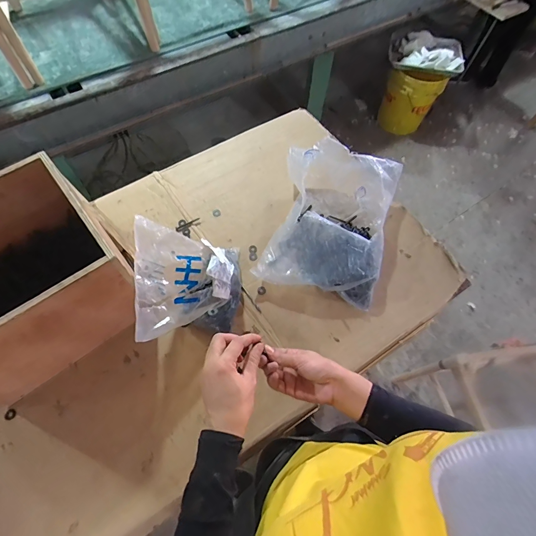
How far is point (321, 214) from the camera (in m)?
0.648
